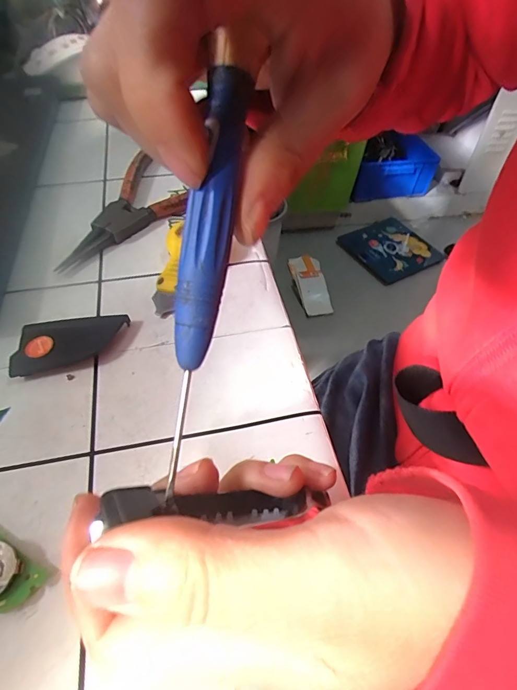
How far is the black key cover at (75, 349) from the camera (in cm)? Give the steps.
Edge pixels: (19, 340), (130, 323)
True span across the line of sight ~ 5.7 cm
Apparent span = sqrt((130 - 19)**2 + (340 - 323)**2) = 112 px
Focal length ~ 410 px
Depth = focal length * true span / apparent span = 410 * 5.7 / 112 = 20.9 cm
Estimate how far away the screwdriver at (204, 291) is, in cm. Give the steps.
Edge pixels: (237, 41), (166, 500)
True span across the line of sight ~ 12.0 cm
Apparent span = sqrt((237 - 166)**2 + (500 - 41)**2) = 464 px
Depth = focal length * true span / apparent span = 410 * 12.0 / 464 = 10.6 cm
